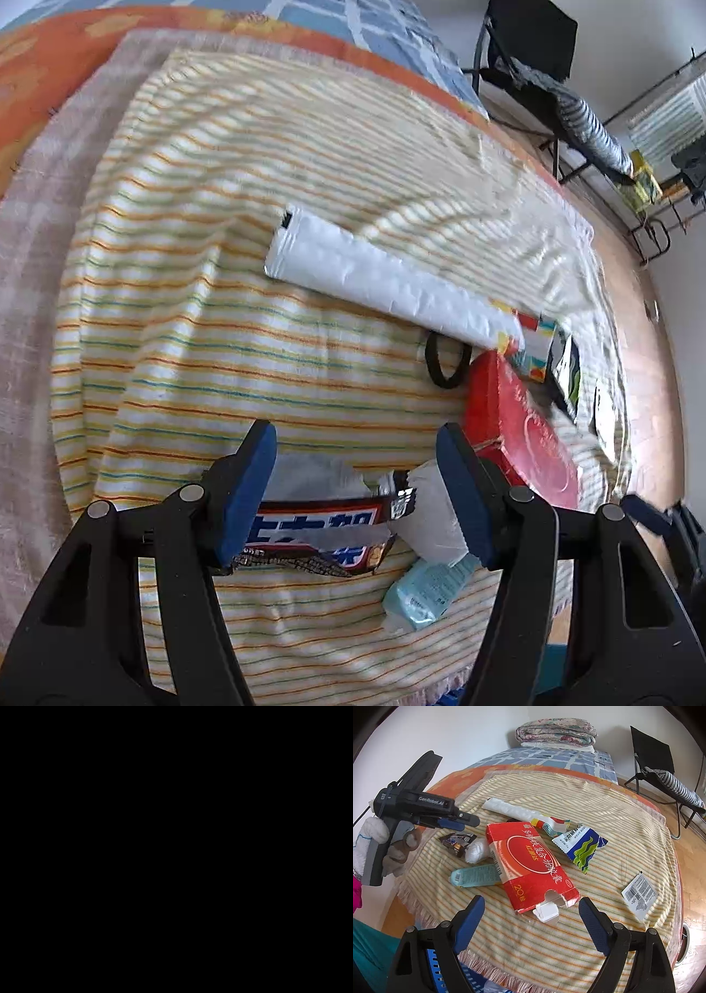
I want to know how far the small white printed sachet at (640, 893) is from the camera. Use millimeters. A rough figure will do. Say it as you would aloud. One hundred sixty-two millimetres.
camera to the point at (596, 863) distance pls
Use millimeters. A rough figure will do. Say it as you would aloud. One hundred ninety-nine millimetres.
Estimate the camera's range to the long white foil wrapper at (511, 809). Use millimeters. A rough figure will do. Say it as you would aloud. Two hundred fifty-seven millimetres.
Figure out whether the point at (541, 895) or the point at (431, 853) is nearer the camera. The point at (541, 895).
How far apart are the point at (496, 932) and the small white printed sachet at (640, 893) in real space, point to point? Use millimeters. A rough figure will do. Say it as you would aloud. Two hundred twenty-five millimetres.
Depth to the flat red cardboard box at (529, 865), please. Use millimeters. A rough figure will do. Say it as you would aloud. One hundred sixty-eight millimetres.
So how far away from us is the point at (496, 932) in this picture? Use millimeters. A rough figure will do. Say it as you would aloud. One hundred fifty-four millimetres.
